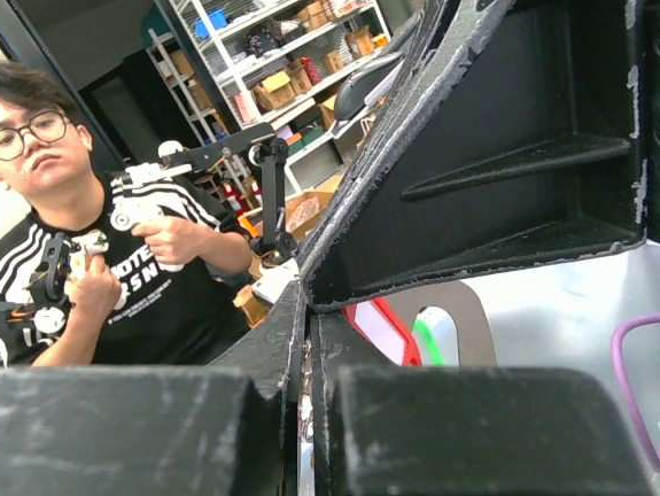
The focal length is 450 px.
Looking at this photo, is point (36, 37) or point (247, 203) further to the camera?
point (247, 203)

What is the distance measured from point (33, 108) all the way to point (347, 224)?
0.769 m

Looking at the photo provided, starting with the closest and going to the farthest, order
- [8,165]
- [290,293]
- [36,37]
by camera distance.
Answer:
[290,293] < [8,165] < [36,37]

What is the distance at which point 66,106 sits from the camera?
0.726 meters

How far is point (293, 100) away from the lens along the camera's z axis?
3.611 meters

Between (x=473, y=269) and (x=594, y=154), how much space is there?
0.037 metres

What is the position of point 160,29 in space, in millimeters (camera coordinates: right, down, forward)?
(-1533, -1973, 3935)

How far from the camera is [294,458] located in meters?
0.068

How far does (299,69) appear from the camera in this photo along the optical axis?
12.070 feet

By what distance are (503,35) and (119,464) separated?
4.10 inches

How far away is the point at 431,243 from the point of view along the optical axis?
0.113 m

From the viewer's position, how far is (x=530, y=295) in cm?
64.5

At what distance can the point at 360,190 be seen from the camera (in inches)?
4.12

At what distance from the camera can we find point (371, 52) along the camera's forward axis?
4083 millimetres

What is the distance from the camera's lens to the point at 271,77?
11.445 ft

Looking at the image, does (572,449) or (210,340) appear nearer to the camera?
(572,449)

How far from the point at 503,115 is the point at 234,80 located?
370.1 cm

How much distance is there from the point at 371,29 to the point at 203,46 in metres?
1.565

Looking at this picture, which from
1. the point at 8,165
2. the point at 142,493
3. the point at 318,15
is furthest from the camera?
the point at 318,15

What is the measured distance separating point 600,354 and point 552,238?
492 mm

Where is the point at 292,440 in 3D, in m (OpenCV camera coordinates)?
(-0.005, 0.027, 0.064)

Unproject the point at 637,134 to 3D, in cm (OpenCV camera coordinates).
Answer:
(6.5, -2.4, 9.5)

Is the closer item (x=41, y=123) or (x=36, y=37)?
(x=41, y=123)
